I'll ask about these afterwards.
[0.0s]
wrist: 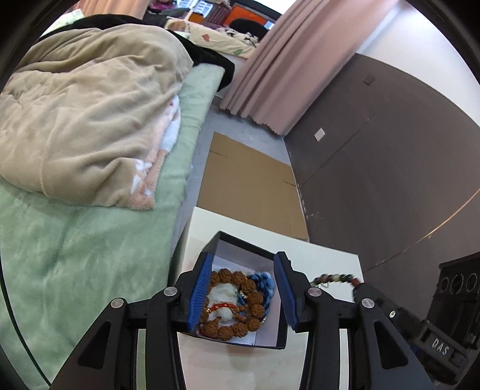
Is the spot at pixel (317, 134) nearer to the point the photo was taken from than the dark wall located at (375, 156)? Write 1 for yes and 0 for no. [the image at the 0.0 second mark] 0
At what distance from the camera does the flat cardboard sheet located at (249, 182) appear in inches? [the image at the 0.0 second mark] 42.3
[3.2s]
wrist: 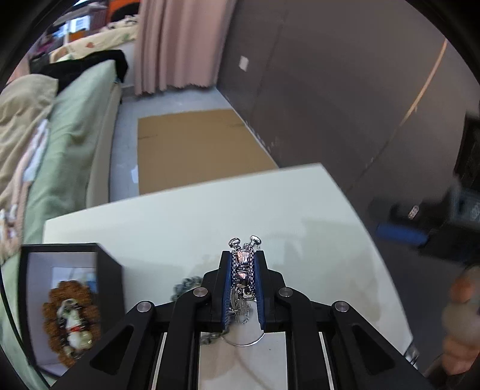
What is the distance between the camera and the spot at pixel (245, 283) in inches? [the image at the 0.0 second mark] 8.4
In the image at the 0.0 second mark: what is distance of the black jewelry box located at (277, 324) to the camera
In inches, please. 7.1
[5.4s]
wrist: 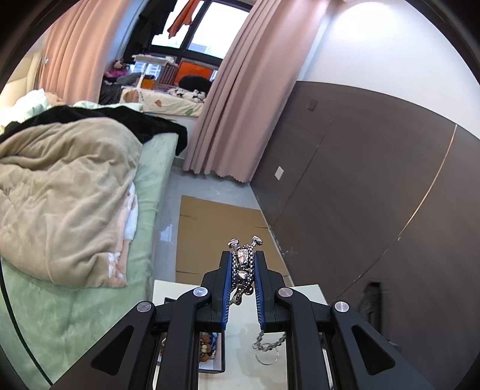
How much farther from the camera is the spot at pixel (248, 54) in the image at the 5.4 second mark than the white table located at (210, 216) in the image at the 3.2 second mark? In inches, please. 33.7
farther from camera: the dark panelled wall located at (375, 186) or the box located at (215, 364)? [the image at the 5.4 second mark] dark panelled wall
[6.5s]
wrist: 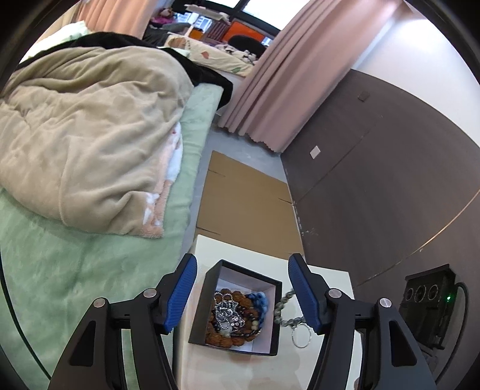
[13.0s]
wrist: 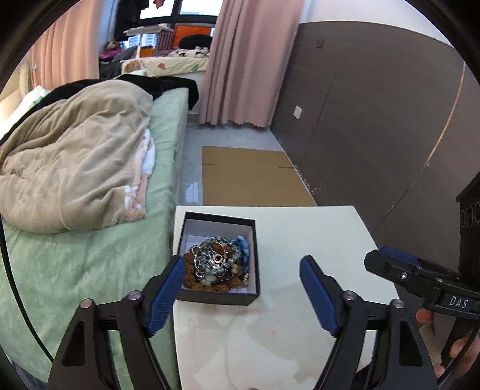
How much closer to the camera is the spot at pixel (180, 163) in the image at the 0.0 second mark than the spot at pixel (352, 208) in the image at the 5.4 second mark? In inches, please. 17.7
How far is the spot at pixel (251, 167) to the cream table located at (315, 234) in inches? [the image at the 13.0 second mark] 36.9
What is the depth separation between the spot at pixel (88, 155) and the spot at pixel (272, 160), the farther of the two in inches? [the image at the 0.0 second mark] 47.2
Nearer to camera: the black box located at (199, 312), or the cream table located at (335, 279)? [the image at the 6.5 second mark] black box
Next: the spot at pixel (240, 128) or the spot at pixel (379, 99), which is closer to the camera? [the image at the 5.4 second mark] spot at pixel (379, 99)
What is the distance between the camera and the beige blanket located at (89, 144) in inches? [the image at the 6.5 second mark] 7.9
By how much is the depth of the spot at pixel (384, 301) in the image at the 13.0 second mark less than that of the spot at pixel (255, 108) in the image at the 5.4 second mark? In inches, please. 44.6
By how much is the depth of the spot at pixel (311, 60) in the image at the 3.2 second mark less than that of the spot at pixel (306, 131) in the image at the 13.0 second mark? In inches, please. 24.5
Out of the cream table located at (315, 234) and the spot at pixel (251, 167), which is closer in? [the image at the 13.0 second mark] cream table located at (315, 234)
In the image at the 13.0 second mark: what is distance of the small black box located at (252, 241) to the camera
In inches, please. 10.3
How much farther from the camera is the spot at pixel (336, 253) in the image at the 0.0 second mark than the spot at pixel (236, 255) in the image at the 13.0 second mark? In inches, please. 5.4
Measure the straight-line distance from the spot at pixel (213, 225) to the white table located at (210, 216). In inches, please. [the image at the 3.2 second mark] 0.5
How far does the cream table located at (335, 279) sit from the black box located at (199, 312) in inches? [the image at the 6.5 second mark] 14.5
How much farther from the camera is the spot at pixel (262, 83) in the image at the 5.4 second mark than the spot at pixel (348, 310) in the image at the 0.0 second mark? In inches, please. 46.7
